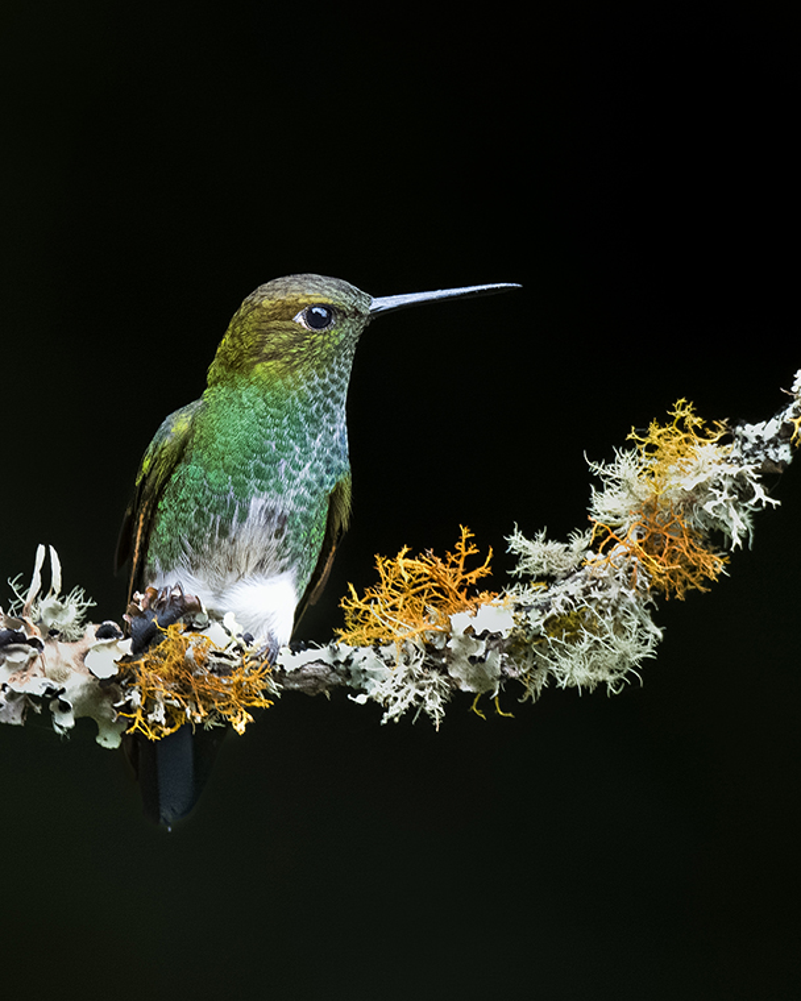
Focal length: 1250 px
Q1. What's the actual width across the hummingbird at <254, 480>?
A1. Probably around 3 cm.

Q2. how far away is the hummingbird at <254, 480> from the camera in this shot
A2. About 16 cm.

